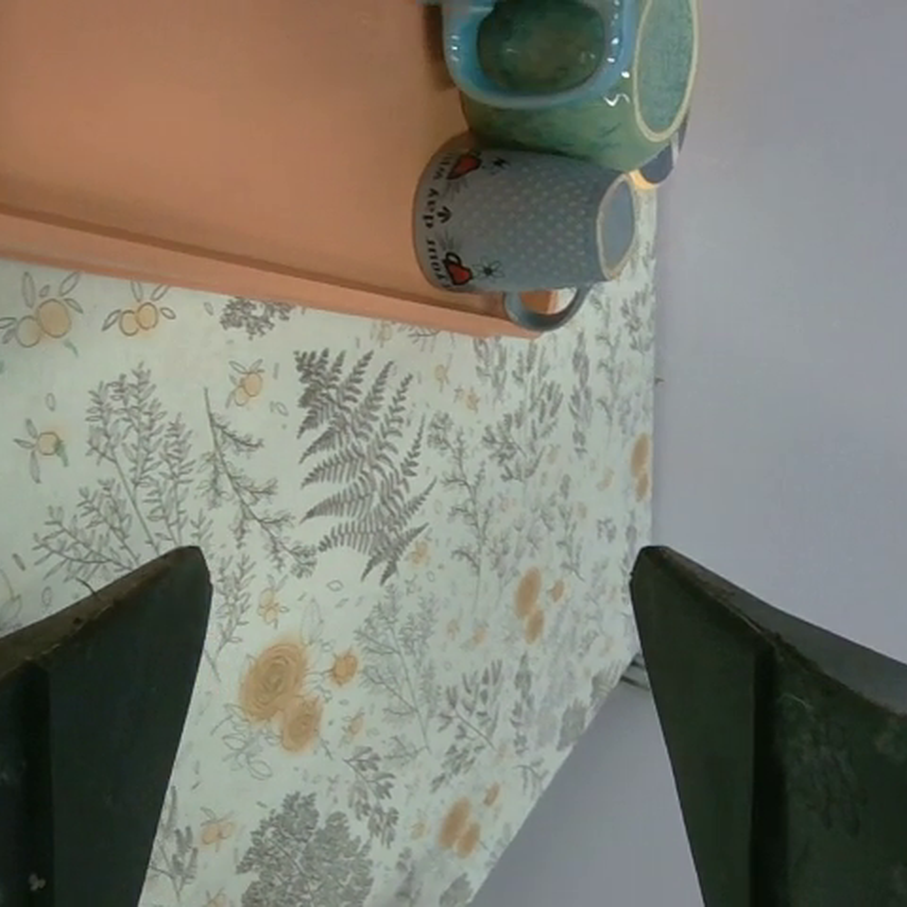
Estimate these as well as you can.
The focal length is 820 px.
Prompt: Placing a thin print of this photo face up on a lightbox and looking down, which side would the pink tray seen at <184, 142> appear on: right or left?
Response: left

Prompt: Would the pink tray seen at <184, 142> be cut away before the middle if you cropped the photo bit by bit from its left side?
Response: yes

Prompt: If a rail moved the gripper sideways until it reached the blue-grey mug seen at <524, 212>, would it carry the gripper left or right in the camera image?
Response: right

